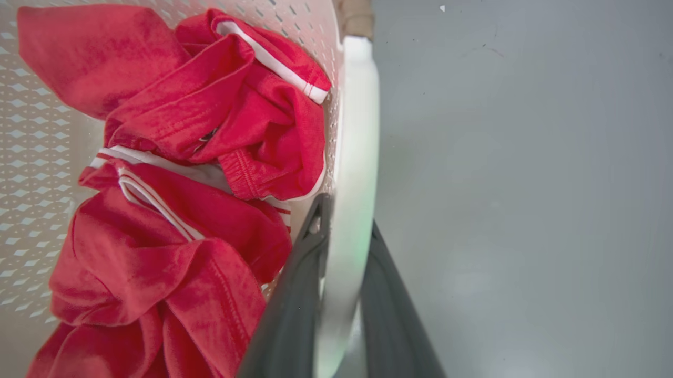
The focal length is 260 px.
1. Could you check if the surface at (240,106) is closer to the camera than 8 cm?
No
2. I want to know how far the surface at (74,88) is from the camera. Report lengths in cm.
14.0 cm
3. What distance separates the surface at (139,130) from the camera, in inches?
6.1 in
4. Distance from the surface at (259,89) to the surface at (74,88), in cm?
10.3 cm
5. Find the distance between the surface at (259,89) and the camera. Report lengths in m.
0.179 m
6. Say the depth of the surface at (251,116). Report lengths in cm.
17.7 cm
